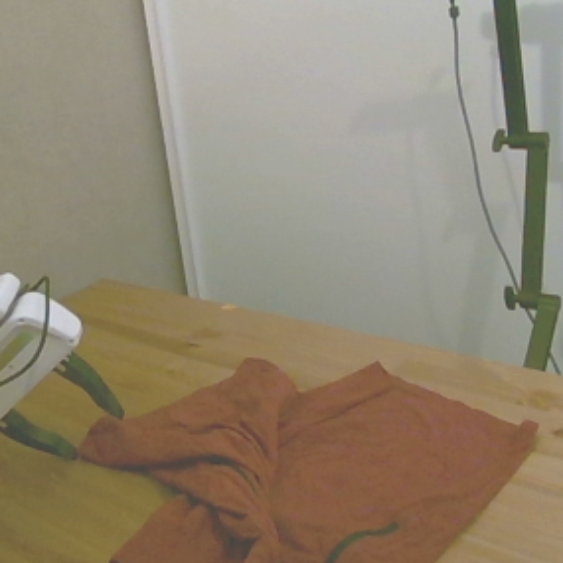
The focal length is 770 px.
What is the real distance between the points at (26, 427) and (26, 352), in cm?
10.9
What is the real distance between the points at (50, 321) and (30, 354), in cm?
5.0
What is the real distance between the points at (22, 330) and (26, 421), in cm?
13.3
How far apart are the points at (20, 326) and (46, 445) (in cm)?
16.5
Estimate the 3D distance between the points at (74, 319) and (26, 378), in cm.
8.3
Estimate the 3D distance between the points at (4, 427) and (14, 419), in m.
0.017
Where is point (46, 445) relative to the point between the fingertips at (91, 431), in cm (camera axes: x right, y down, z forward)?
-5.1, 1.5, -0.3
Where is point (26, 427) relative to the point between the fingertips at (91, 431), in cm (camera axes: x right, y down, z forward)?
-7.1, -0.8, -1.2
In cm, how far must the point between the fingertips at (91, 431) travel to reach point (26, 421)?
7.4
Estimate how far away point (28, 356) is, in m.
0.821
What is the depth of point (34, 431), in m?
0.874
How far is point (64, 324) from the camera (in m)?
0.809
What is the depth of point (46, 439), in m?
0.879
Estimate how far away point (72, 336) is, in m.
0.811
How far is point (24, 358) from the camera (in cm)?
82.2
